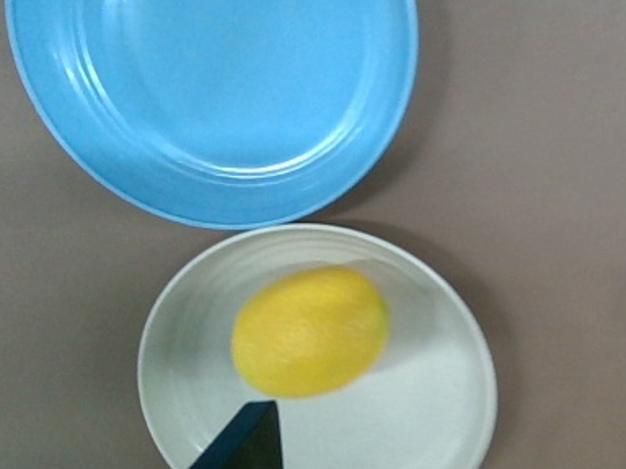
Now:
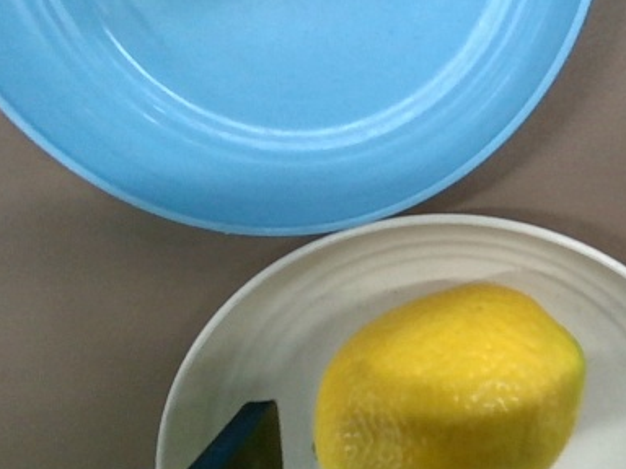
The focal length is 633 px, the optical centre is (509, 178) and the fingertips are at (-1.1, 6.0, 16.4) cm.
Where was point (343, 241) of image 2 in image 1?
[257, 235]
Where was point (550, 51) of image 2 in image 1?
[383, 134]
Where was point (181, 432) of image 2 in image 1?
[154, 341]
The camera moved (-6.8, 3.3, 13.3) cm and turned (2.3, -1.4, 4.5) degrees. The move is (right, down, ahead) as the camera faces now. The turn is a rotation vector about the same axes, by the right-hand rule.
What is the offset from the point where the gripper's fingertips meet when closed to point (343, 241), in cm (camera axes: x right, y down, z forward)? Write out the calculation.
In image 1: (257, 235)
Lens distortion: small
Without the rotation = (257, 235) rotated by (-2.3, 1.4, -4.5) degrees = (280, 279)
Disparity in x = 280 − 343 = -63 px
Pixels from centre = 280 − 509 = -229 px
Depth = (focal length × move right − pixels from centre × move ahead) ÷ disparity = (633 × (-6.8) − (-229) × 13.3) ÷ (-63) = (-4304.4 − (-3045.7)) ÷ (-63) = -1258.7 ÷ (-63) = 20.0 cm
Right of the camera = (x − centre x) × depth ÷ focal length = (343 − 509) × 20.0 ÷ 633 = -5.2 cm
Down from the camera = (y − centre y) × depth ÷ focal length = (241 − 178) × 20.0 ÷ 633 = 2.0 cm
Offset = (right, down, depth) − fingertips = (-5.2, 2.0, 20.0) − (-1.1, 6.0, 16.4) = (-4.1, -4.0, 3.6) cm
Between the fingers? no
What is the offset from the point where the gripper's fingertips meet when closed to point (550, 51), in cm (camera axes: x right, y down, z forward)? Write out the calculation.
In image 1: (383, 134)
Lens distortion: small
Without the rotation = (383, 134) rotated by (-2.3, 1.4, -4.5) degrees = (397, 169)
Disparity in x = 397 − 550 = -153 px
Pixels from centre = 397 − 509 = -112 px
Depth = (focal length × move right − pixels from centre × move ahead) ÷ disparity = (633 × (-6.8) − (-112) × 13.3) ÷ (-153) = (-4304.4 − (-1489.6)) ÷ (-153) = -2814.8 ÷ (-153) = 18.4 cm
Right of the camera = (x − centre x) × depth ÷ focal length = (550 − 509) × 18.4 ÷ 633 = 1.2 cm
Down from the camera = (y − centre y) × depth ÷ focal length = (51 − 178) × 18.4 ÷ 633 = -3.7 cm
Offset = (right, down, depth) − fingertips = (1.2, -3.7, 18.4) − (-1.1, 6.0, 16.4) = (2.3, -9.7, 2.0) cm
Between the fingers? no
